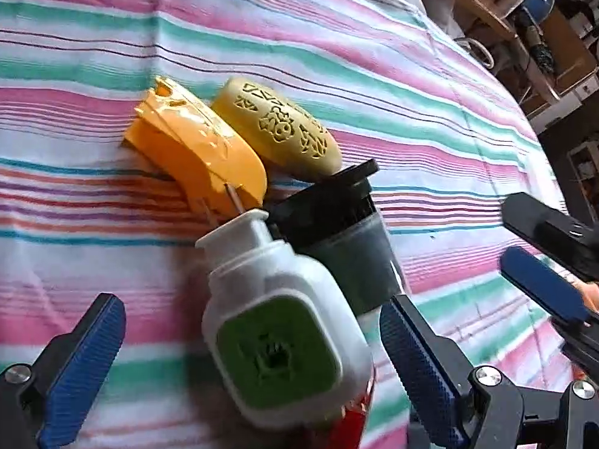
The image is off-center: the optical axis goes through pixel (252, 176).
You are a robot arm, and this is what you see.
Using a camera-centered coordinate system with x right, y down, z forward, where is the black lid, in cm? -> 2.6, 0.4, 14.1
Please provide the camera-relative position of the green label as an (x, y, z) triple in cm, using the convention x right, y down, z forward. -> 1.1, 4.2, 11.2
